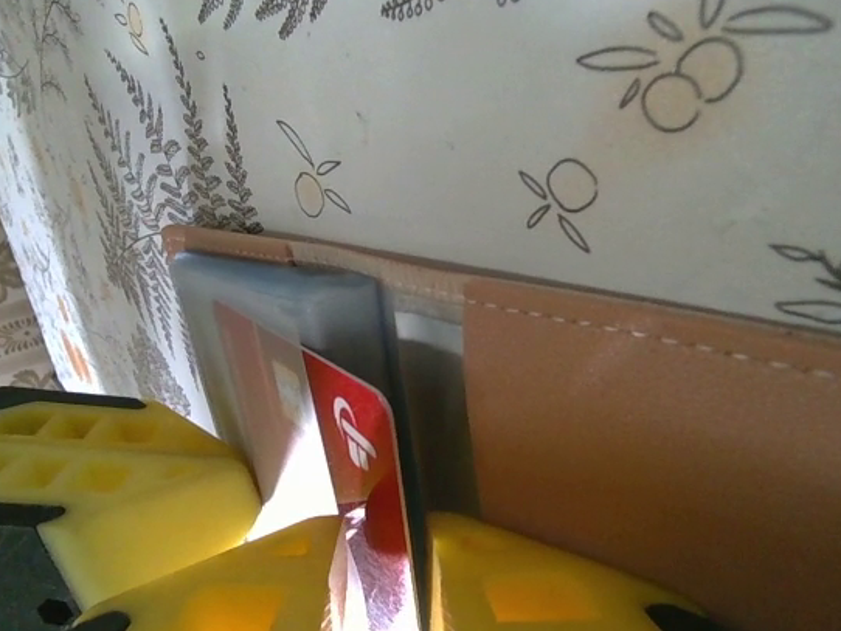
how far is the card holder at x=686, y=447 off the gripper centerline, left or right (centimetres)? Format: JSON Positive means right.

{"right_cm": 3.0}

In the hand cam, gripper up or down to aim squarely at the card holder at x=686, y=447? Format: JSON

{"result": "up"}

